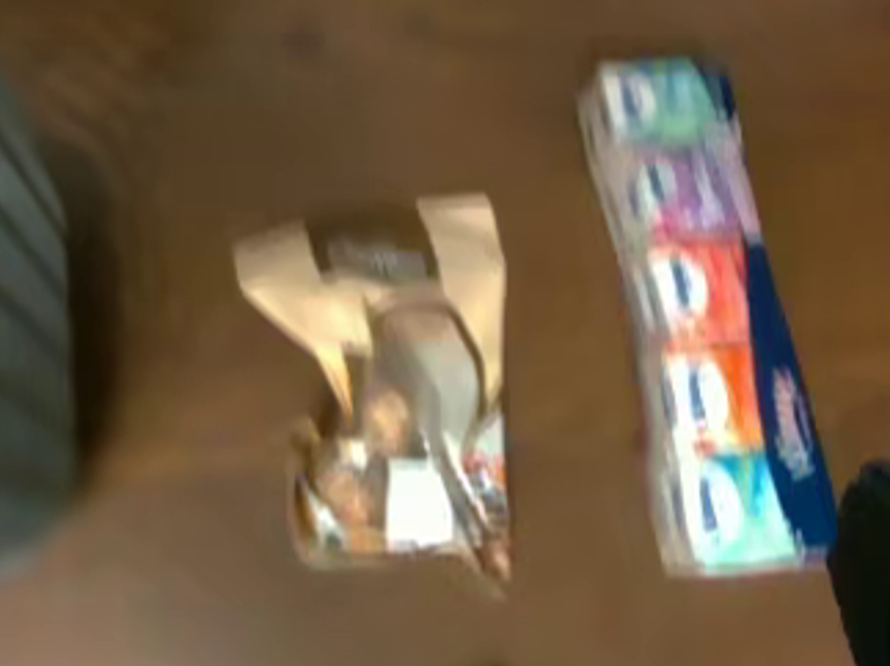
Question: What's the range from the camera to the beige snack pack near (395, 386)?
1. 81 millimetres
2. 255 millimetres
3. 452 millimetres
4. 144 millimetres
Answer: 3. 452 millimetres

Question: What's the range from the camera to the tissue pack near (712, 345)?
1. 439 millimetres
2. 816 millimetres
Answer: 1. 439 millimetres

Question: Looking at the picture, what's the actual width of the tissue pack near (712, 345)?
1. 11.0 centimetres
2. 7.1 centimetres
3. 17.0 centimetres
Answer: 2. 7.1 centimetres

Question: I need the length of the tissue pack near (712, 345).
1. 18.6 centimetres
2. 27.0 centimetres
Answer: 2. 27.0 centimetres

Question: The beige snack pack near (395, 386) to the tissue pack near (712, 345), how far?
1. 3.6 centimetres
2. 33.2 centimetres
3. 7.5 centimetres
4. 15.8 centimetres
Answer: 4. 15.8 centimetres

